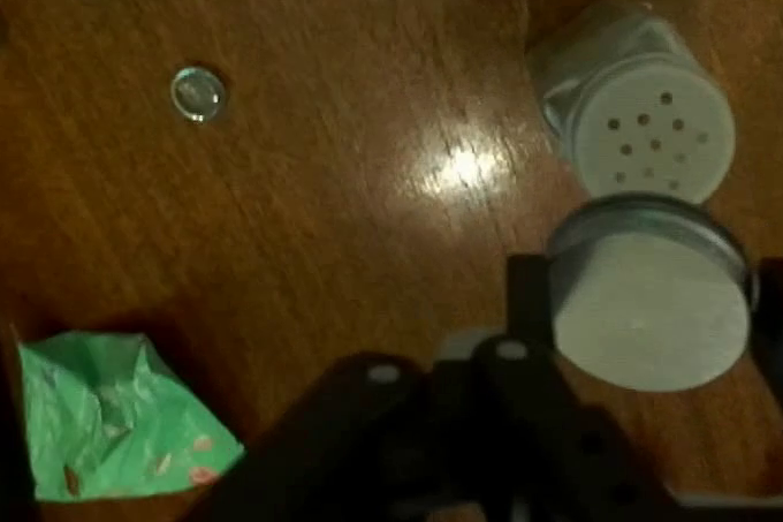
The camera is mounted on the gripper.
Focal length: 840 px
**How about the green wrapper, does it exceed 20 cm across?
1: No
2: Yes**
1

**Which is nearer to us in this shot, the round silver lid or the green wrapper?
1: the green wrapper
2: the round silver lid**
2

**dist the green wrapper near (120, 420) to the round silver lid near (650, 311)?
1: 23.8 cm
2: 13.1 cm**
1

